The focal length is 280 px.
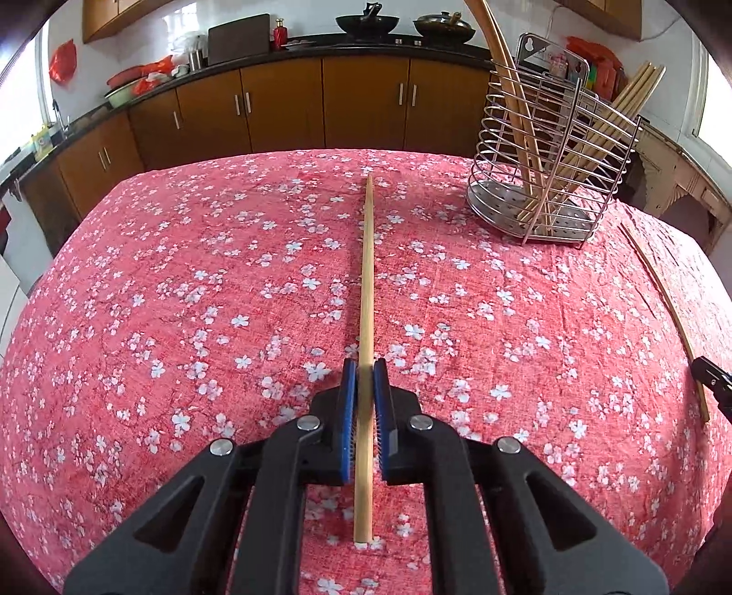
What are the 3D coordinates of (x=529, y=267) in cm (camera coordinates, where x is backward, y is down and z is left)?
(-18.1, -2.2, -12.0)

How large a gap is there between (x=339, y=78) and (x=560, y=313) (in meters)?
1.264

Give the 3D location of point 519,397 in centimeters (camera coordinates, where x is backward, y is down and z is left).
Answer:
(-12.1, 5.1, -7.8)

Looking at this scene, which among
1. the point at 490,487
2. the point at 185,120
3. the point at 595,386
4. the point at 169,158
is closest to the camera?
the point at 490,487

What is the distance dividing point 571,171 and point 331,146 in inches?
50.26

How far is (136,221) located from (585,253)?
0.442 m

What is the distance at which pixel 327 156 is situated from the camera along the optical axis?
0.925ft

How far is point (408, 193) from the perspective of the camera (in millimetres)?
234

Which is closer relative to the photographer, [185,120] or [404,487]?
[404,487]

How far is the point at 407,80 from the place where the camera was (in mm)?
954

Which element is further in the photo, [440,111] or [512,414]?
[440,111]

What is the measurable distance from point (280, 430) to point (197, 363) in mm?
86

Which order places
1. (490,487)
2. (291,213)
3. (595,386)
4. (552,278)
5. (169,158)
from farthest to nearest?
(169,158), (291,213), (552,278), (595,386), (490,487)

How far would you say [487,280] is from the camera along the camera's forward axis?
17.0cm

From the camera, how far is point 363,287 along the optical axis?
15.6cm

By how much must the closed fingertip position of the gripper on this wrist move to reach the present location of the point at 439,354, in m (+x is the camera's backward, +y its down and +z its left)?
(-0.006, -0.006, -0.038)

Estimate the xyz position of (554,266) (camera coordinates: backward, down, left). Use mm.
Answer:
(-184, -24, -148)

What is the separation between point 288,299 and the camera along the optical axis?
0.516ft

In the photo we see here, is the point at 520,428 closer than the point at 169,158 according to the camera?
Yes

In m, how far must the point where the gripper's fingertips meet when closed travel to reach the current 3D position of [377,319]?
0.031

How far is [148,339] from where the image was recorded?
0.134 m

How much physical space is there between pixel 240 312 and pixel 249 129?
1.359 m

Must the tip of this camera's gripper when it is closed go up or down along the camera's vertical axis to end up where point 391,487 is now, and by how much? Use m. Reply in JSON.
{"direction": "down", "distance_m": 0.043}

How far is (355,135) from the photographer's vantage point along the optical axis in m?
1.174

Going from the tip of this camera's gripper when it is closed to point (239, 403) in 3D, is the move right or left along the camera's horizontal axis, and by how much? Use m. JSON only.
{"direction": "left", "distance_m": 0.059}

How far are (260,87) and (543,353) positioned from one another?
4.580 feet

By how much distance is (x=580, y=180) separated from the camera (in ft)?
0.541
